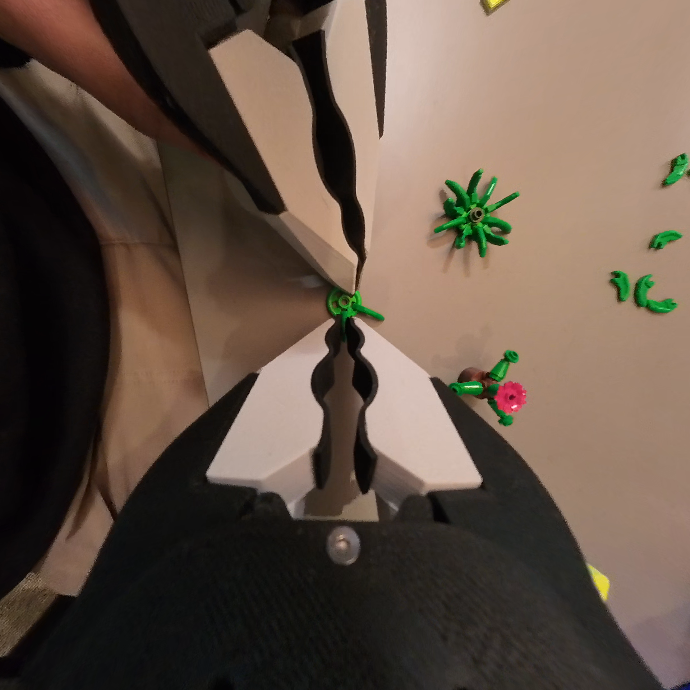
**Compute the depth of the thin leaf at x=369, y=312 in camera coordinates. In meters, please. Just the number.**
0.155

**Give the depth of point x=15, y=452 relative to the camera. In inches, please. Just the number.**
5.5

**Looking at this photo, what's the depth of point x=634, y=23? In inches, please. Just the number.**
6.3

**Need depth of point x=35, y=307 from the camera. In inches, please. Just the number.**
5.6

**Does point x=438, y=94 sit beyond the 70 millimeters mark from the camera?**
yes

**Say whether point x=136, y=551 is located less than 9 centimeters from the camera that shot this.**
yes

